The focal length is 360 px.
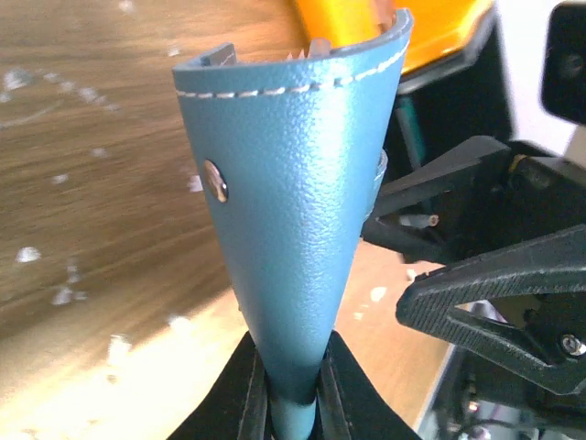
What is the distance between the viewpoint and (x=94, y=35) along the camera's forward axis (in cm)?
12.1

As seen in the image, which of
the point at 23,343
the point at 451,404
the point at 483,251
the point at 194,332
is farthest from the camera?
the point at 451,404

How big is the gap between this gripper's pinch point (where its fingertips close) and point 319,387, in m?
0.015

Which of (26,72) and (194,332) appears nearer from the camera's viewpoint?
(26,72)

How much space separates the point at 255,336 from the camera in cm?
7.2

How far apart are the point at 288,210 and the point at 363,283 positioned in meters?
0.214

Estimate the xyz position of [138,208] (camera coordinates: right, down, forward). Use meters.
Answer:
(-0.056, -0.006, 0.130)

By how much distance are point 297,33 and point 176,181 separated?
0.124 m

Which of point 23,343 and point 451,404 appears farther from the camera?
point 451,404

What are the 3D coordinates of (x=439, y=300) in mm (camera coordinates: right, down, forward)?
(45, 23, 108)

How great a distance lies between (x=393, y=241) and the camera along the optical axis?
0.170 meters

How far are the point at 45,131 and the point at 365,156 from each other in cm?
10.4

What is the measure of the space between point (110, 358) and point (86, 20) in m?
0.114

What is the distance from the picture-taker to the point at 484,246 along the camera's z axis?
0.587ft

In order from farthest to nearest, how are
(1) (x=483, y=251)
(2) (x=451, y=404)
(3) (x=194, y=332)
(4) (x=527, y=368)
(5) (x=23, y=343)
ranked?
(2) (x=451, y=404)
(1) (x=483, y=251)
(3) (x=194, y=332)
(4) (x=527, y=368)
(5) (x=23, y=343)

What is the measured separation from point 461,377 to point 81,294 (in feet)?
1.319

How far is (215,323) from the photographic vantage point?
6.09 inches

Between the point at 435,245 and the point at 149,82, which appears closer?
the point at 149,82

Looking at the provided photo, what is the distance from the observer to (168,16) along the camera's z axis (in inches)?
5.63

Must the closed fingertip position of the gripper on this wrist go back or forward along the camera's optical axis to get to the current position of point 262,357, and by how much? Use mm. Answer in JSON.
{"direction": "back", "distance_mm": 20}

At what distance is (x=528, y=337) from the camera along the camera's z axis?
0.131 metres

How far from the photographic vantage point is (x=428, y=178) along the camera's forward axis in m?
0.155

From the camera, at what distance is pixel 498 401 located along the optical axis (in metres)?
0.372

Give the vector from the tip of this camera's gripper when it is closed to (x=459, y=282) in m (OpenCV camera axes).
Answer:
(0.049, -0.017, 0.011)

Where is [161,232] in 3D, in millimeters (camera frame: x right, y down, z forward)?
(-50, 3, 137)

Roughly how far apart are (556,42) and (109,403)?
212 mm

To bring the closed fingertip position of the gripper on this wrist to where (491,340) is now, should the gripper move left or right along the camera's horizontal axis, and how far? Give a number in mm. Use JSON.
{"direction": "right", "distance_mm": 67}
